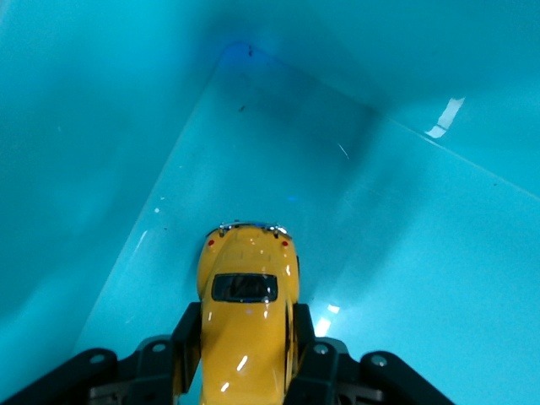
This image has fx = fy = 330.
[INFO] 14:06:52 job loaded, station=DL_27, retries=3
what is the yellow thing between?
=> the two black gripper fingers
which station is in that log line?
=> DL_27
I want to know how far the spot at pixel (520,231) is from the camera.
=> 158 millimetres
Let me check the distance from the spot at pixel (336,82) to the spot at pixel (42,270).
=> 151 millimetres
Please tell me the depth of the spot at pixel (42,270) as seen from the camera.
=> 128 millimetres
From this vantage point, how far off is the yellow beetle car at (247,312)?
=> 130 millimetres
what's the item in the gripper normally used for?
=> playing with or display
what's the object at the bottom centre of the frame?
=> a yellow toy car
